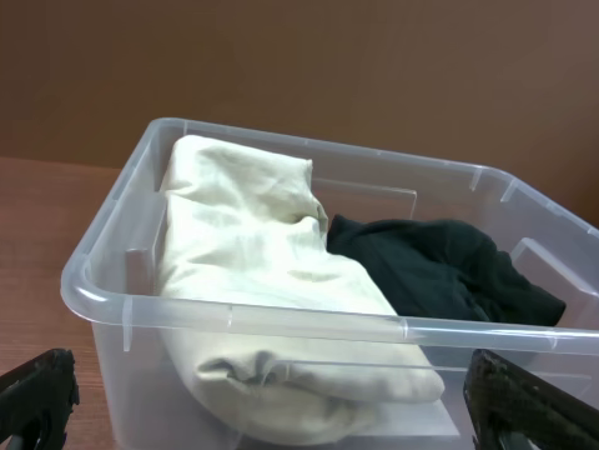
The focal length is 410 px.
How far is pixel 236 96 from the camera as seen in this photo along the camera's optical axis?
21.75 inches

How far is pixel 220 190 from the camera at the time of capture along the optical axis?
0.367 meters

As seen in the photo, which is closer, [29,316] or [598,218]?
[29,316]

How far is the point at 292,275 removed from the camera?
32.8 cm

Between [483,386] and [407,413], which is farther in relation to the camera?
[407,413]

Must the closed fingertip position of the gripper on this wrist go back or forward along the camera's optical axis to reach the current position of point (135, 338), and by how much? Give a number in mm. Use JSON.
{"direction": "forward", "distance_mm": 83}

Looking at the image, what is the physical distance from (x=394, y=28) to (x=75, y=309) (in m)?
0.529

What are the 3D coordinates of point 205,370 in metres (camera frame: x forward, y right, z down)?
(0.189, -0.045, 0.069)

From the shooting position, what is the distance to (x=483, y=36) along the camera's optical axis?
1.871 ft

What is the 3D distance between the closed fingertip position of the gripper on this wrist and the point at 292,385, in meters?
0.124

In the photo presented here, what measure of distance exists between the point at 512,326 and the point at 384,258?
0.587 feet

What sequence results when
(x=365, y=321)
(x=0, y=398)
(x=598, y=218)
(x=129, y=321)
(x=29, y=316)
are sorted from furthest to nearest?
1. (x=598, y=218)
2. (x=29, y=316)
3. (x=365, y=321)
4. (x=129, y=321)
5. (x=0, y=398)

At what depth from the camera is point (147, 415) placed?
21.4 centimetres

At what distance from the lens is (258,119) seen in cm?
57.6

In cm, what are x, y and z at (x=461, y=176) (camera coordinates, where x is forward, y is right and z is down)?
(46.3, 17.9, -5.4)

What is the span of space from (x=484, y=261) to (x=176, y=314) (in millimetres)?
319

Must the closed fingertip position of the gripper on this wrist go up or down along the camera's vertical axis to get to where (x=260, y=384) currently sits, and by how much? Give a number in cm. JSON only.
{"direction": "down", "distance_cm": 4.5}

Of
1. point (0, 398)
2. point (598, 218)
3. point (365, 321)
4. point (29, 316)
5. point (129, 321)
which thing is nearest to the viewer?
point (0, 398)

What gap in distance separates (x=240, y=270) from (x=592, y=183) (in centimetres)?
72.7

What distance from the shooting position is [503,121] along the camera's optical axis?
2.135 feet

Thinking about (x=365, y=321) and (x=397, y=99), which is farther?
(x=397, y=99)

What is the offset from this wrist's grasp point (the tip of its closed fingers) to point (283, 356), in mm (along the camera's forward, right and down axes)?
(99, -1, 29)

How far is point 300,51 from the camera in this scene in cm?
53.6

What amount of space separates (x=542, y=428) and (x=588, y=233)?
13.92 inches

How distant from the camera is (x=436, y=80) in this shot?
59.3cm

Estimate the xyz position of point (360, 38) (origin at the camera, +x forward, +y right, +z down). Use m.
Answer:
(0.541, 0.079, -0.247)

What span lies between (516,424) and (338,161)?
36.8 centimetres
